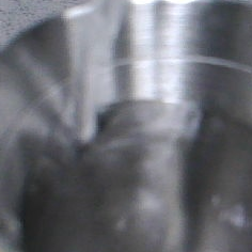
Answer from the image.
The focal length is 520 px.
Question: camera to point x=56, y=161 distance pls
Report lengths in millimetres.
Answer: 128 millimetres

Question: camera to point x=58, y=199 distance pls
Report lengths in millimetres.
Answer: 125 millimetres

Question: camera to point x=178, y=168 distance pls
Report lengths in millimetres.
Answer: 133 millimetres

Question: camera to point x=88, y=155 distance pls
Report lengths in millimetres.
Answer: 133 millimetres

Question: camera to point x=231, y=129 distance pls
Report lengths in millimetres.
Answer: 136 millimetres

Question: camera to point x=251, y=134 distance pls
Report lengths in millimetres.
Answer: 135 millimetres

